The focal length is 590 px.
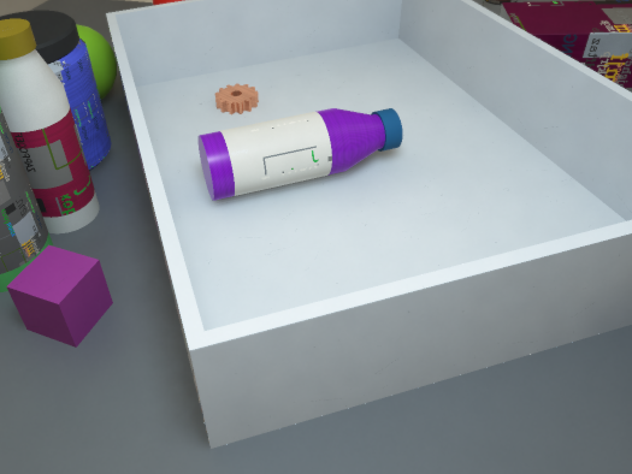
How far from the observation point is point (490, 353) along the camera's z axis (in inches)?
12.23

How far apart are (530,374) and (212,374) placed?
168mm

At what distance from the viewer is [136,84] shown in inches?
21.87

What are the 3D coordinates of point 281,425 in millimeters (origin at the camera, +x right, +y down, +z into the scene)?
(-17, 91, 287)

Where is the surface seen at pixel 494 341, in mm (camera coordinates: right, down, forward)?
(87, 52, 304)

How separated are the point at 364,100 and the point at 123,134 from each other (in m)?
0.215

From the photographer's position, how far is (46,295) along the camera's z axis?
0.303m

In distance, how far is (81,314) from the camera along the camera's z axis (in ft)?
1.050

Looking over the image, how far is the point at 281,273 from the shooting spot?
1.196 feet

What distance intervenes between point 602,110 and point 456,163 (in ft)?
0.327

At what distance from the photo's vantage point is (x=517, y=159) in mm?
458

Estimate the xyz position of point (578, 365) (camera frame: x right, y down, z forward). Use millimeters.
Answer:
(134, 66, 321)

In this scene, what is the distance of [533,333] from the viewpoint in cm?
31.3

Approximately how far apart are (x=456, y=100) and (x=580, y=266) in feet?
0.898

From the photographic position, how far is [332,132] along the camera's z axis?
1.347 feet

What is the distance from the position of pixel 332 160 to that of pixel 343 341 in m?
0.184

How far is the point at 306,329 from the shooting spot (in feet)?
0.810
